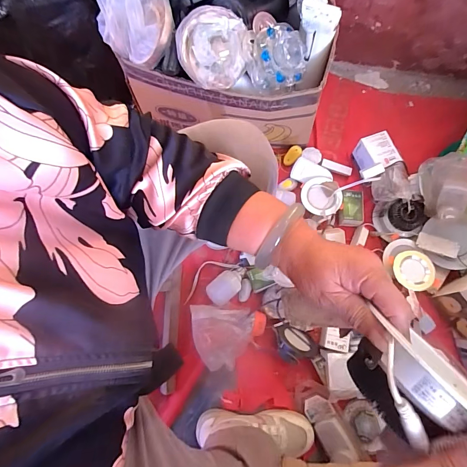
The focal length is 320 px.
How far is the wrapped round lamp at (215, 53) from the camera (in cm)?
61.1
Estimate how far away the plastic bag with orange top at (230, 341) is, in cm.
71.4
